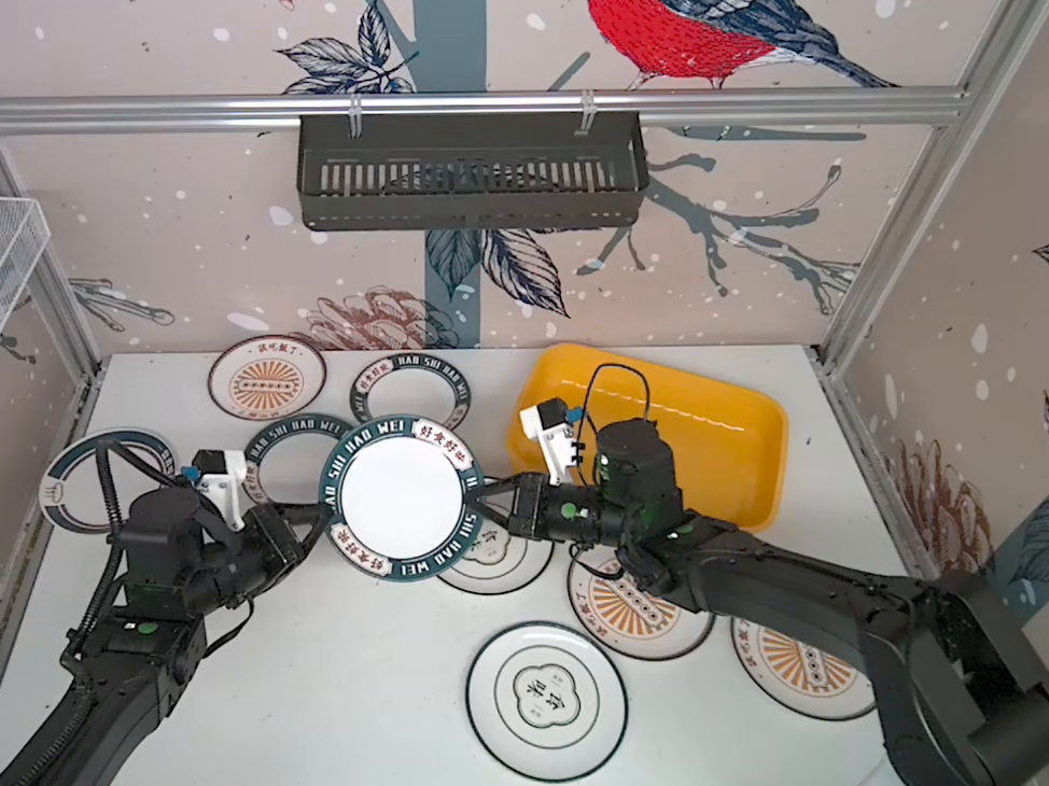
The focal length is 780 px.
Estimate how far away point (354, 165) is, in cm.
95.8
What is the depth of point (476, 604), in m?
0.96
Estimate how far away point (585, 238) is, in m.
1.12
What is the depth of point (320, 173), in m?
0.95
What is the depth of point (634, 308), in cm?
120.6
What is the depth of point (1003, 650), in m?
0.48
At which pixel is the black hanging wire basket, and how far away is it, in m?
(358, 177), 0.946 m
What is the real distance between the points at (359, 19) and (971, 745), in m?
0.88
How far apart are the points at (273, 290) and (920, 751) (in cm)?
96.2
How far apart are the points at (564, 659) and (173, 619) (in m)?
0.47
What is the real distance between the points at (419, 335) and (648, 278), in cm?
35.9
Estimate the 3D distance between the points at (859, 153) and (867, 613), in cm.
73.9
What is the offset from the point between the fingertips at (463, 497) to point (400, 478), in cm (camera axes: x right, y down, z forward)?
-6.9, -2.1, -0.1
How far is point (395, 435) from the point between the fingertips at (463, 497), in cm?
10.1
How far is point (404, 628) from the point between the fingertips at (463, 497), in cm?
19.4
